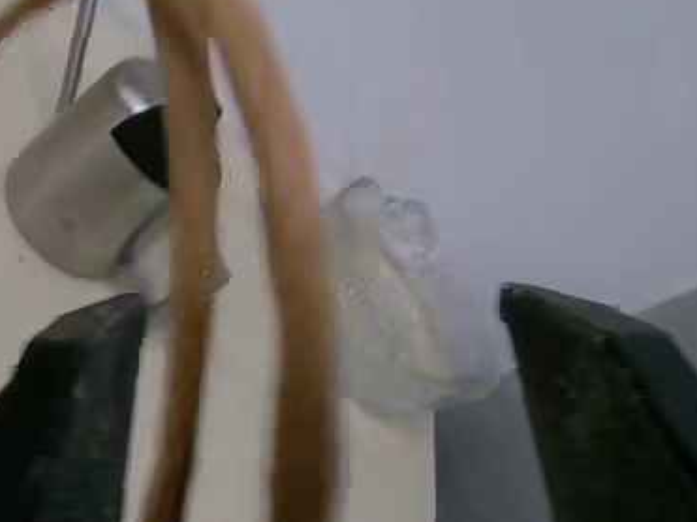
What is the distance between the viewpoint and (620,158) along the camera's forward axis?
2.180 ft

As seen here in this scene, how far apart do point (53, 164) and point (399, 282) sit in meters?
0.38

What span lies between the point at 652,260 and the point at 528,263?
0.11m

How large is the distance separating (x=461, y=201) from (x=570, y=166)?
9.5 cm

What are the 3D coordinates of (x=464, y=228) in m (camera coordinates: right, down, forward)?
(0.103, -0.030, 0.692)

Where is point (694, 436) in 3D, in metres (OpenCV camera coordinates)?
(0.030, 0.015, 0.070)

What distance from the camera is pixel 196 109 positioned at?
7.4cm

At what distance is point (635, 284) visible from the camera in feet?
2.33

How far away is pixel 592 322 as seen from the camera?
0.09 m

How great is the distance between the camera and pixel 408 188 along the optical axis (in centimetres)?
66.8

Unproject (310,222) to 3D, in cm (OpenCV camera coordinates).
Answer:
(-0.4, -0.4, 8.6)

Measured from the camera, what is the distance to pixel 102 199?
36.0 cm

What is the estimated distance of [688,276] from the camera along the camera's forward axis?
68.2cm

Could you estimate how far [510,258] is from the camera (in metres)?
0.71

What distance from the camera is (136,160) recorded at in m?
0.35

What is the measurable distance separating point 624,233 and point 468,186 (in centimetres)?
15.2

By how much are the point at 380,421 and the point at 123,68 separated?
0.34 m
